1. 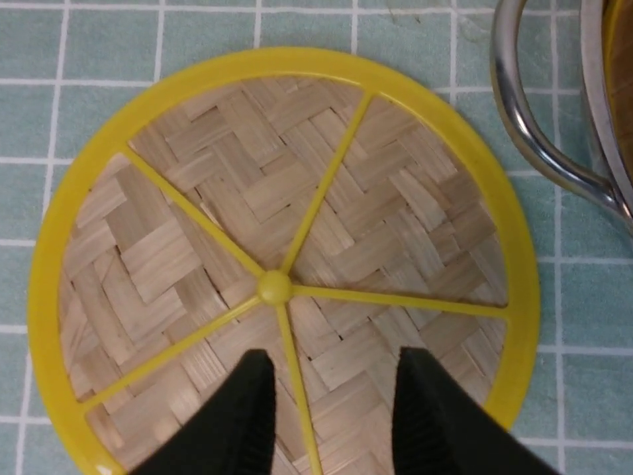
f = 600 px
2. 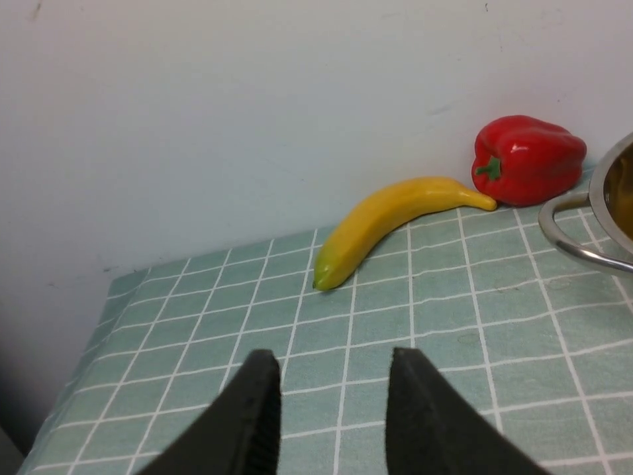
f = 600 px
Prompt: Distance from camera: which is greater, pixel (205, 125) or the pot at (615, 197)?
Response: pixel (205, 125)

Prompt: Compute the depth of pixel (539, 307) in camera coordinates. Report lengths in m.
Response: 0.407

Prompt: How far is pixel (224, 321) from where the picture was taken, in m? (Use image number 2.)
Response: 0.510

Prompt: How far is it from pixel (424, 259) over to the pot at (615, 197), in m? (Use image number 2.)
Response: 0.156

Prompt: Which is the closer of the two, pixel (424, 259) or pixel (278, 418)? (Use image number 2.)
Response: pixel (278, 418)

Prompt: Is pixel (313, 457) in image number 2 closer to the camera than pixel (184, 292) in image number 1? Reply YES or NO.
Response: NO

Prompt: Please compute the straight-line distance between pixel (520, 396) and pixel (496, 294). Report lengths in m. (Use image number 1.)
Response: 0.043

